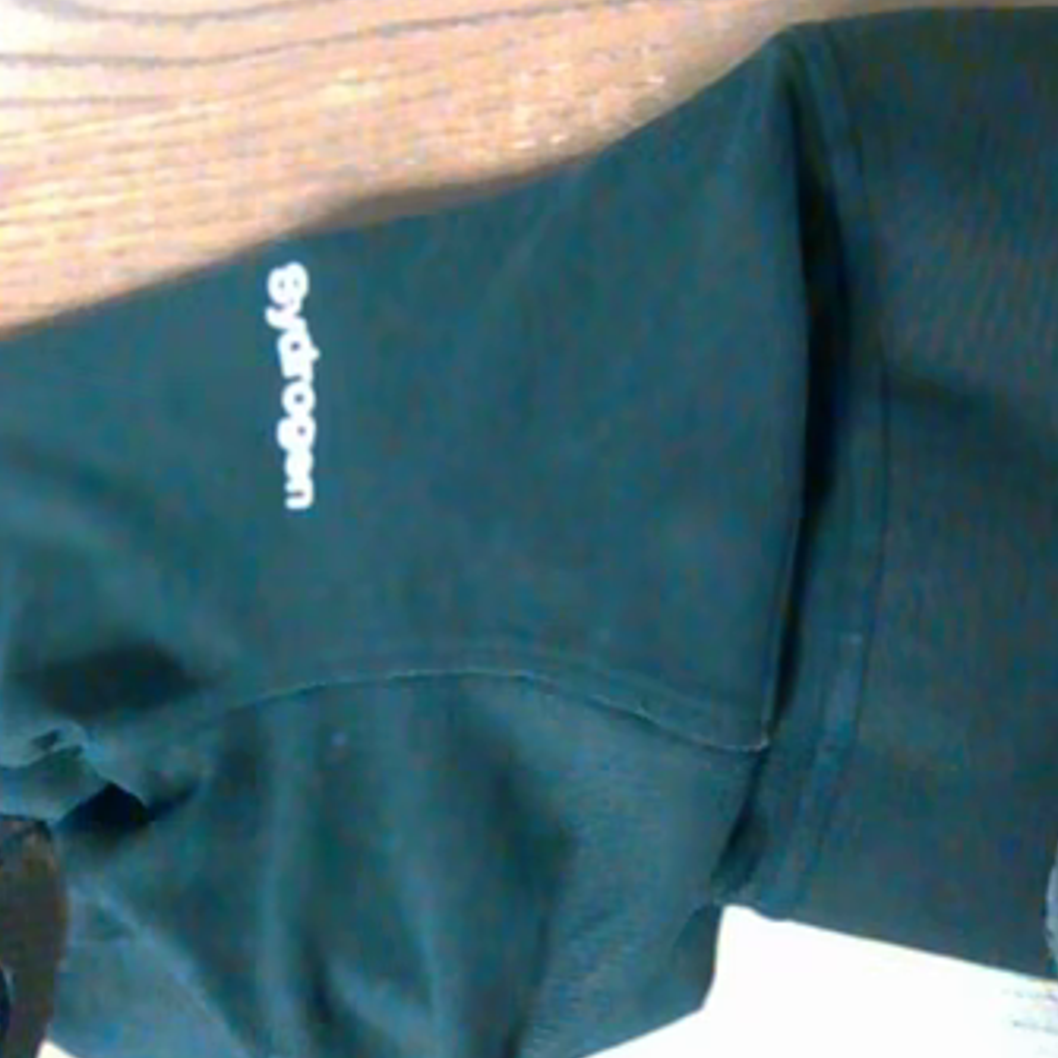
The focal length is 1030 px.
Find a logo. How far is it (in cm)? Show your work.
Position in the image: (288, 279)
Endpoints: (286, 267), (306, 509)
Size in the image = √((306 - 286)² + (509 - 267)²) = 243 px
Real size ≈ 6.4 cm
Distance = focal length × real size / size in the image = 1030 × 6.4 / 243 = 27.1 cm
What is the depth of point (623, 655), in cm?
23.0
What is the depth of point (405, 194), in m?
0.271
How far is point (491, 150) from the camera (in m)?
0.259
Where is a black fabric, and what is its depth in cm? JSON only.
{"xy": [519, 576], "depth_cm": 24.4}
